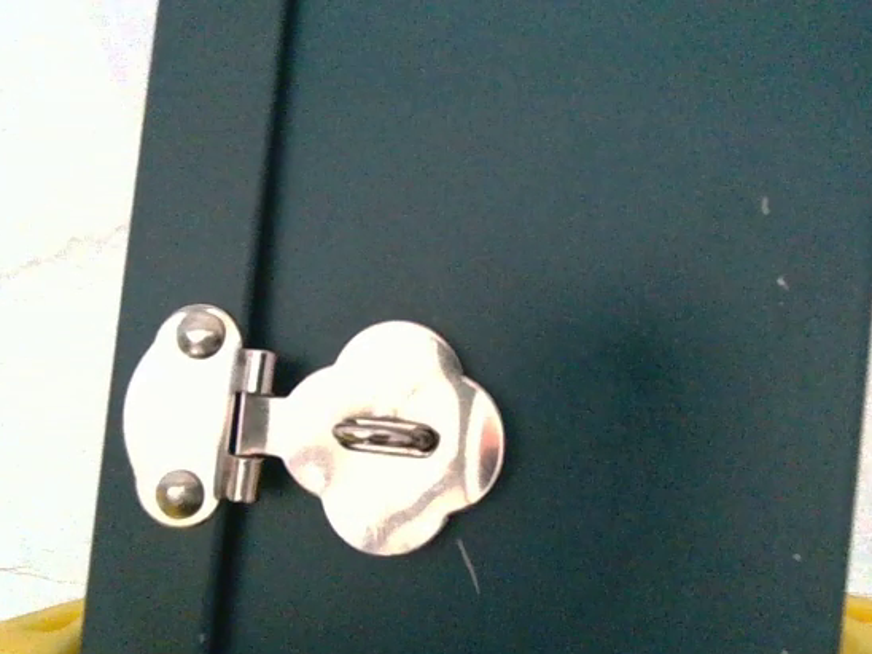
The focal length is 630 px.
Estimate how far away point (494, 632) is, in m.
0.06
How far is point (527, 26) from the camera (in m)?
0.06
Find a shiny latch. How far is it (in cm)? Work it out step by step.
Pixel: (385, 433)
Edge pixels: (125, 416), (502, 447)
Size in the image = sqrt((502 - 125)**2 + (447 - 416)**2) = 378 px
True size ~ 3.9 cm
Depth = focal length * true size / size in the image = 630 * 3.9 / 378 = 6.5 cm
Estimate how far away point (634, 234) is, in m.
0.06
